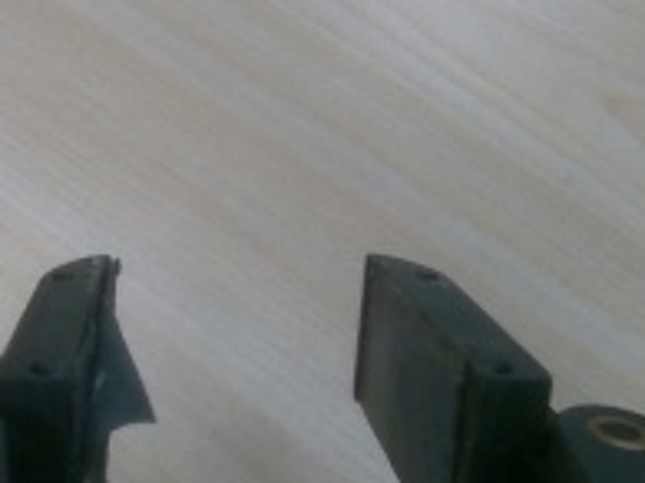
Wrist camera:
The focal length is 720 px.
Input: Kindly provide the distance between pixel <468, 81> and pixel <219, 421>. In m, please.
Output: 0.107 m
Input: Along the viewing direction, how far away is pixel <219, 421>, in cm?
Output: 14.6 cm
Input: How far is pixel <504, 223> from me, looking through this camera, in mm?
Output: 180 mm
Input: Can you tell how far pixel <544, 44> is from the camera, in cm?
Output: 20.4 cm
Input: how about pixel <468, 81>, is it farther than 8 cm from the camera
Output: Yes
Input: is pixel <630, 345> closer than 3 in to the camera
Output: No
